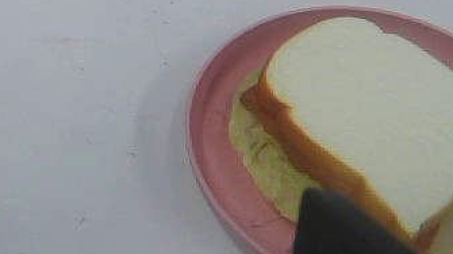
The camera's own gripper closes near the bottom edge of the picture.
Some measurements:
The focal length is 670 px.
Q: Estimate how much forward motion is left before the fingertips draw even with the pink plate seen at <226, 158>.
(a) 0.444 m
(b) 0.152 m
(c) 0.260 m
A: (c)
Q: need to line the fingers up with the sandwich seen at <388, 118>, which way, left or right?
(a) left
(b) right
A: (b)
Q: Left or right: where is the pink plate seen at <226, 158> relative to the jaws?
(a) left
(b) right
A: (b)
Q: What forward advance puts the fingertips level with the sandwich seen at <388, 118>?
(a) 0.236 m
(b) 0.415 m
A: (a)
